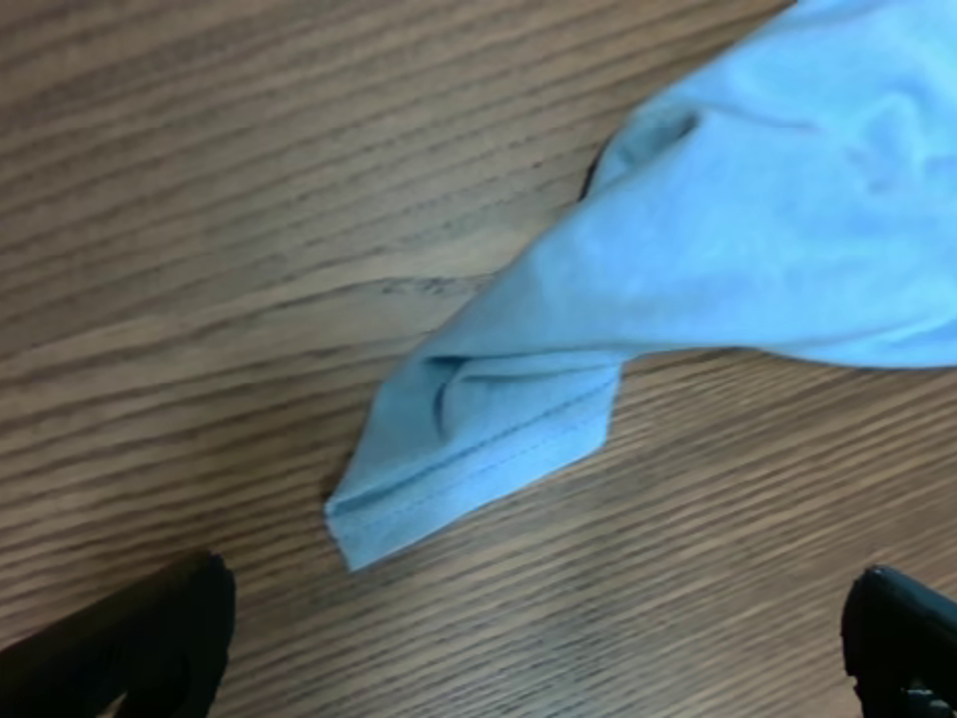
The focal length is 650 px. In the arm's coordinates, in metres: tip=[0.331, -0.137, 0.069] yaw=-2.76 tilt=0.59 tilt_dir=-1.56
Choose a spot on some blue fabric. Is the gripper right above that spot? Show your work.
Blue fabric: pixel (886, 200)
Going straight down, the gripper lands at: (472, 512)
Error right in the picture ≈ 0.126 m
Error up in the picture ≈ 0.093 m
Picture right, in the arm's axes = (cos(yaw), sin(yaw)) = (cos(-2.76), sin(-2.76)) = (-0.928, -0.372)
Picture up, in the arm's axes = (-sin(yaw), cos(yaw)) = (0.372, -0.928)
Move = error right × picture right + error up × picture up = 0.126 × (-0.928, -0.372) + 0.093 × (0.372, -0.928) = (-0.082, -0.133) m
New position = tip + move = (0.331, -0.137) + (-0.082, -0.133) = (0.249, -0.270) m
Distance to move = √((-0.082)² + (-0.133)²) = 0.156 m
Lined up (within 0.02 m)? 0.156 ≥ 0.02, so no
